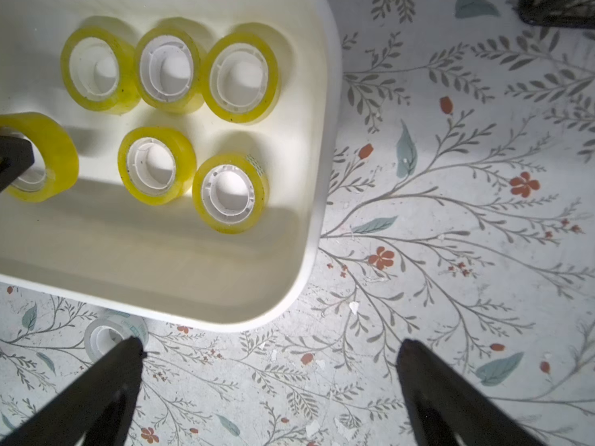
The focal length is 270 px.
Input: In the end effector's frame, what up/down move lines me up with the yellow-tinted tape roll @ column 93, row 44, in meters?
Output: 0.094 up
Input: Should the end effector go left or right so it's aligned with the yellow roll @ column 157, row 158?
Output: left
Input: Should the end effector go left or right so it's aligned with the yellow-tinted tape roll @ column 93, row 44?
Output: left
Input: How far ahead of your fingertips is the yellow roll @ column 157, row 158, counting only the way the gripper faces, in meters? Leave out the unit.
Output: 0.124
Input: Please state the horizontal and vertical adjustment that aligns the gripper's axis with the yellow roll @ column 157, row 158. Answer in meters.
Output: 0.086 left, 0.026 up
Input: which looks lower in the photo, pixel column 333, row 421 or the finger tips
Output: pixel column 333, row 421
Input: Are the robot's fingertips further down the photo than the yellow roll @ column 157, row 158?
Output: yes
